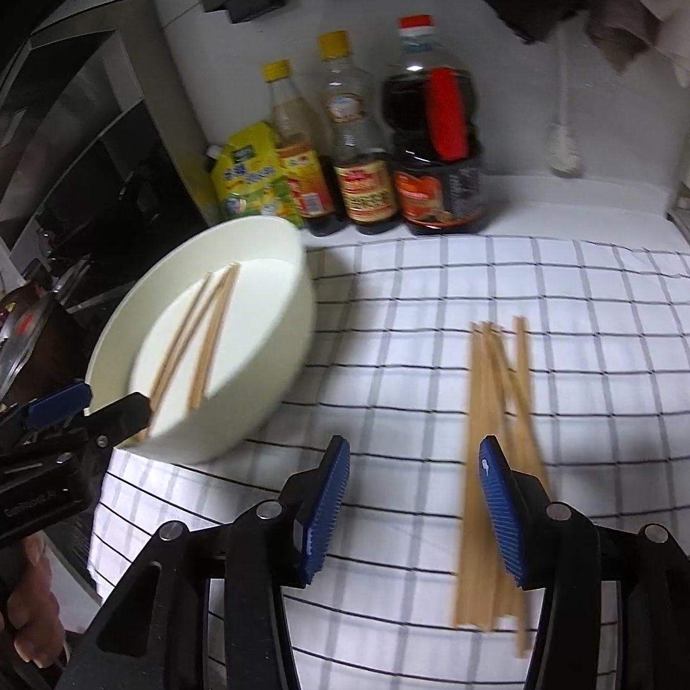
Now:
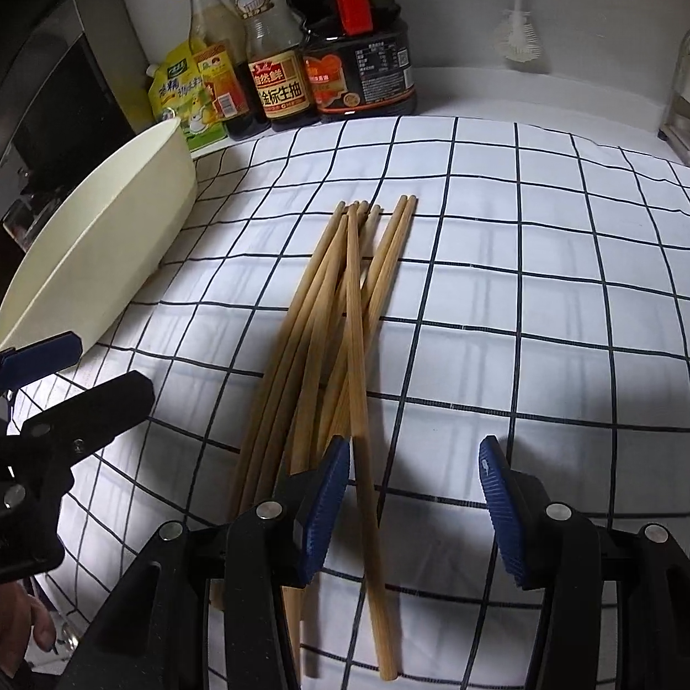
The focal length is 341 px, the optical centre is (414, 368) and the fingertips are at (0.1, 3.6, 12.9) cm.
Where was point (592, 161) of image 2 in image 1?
[632, 271]
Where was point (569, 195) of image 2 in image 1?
[621, 305]
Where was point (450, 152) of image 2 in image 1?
[538, 274]
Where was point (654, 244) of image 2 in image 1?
[676, 335]
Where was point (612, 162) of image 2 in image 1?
[645, 268]
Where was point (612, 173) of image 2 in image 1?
[646, 279]
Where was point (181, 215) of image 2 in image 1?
[312, 316]
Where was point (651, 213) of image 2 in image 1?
[673, 309]
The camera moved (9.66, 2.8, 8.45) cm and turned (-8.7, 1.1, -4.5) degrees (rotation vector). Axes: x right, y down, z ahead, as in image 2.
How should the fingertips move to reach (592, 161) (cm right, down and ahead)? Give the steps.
In image 1: (632, 271)
Lens distortion: too large to triangulate
Estimated depth ≈ 19.4 cm
Right of the camera ≈ 13.4 cm
Down from the camera ≈ -15.5 cm
Offset = (right, down, depth) - fingertips = (13.4, -15.5, 19.4) - (0.1, 3.6, 12.9) = (13.3, -19.1, 6.5) cm
Is that point where the fingertips would close? no
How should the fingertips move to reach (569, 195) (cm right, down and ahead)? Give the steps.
In image 1: (621, 305)
Lens distortion: too large to triangulate
Estimated depth ≈ 18.5 cm
Right of the camera ≈ 10.2 cm
Down from the camera ≈ -11.4 cm
Offset = (right, down, depth) - fingertips = (10.2, -11.4, 18.5) - (0.1, 3.6, 12.9) = (10.1, -15.0, 5.6) cm
Is that point where the fingertips would close? no
